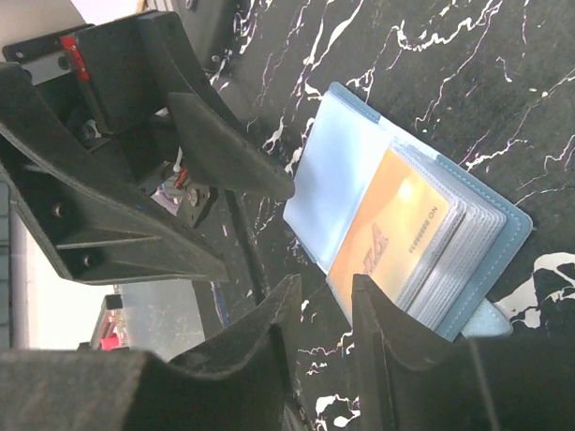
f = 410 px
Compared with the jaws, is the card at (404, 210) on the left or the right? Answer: right
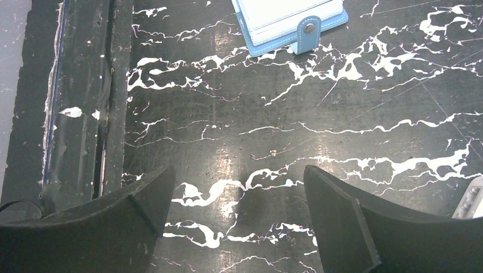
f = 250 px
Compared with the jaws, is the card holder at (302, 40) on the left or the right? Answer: right
